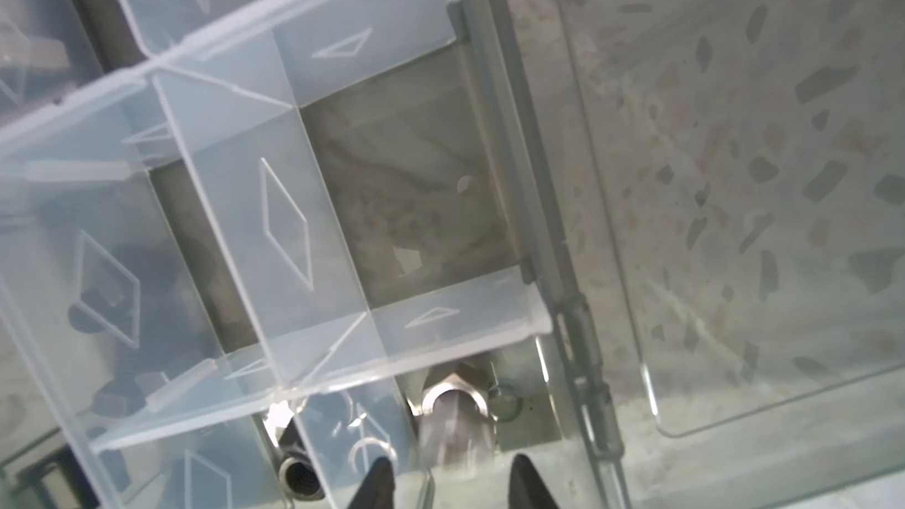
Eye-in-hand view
Right now, the shiny nut at pixel column 453, row 398 is 4.3cm from the gripper tips.
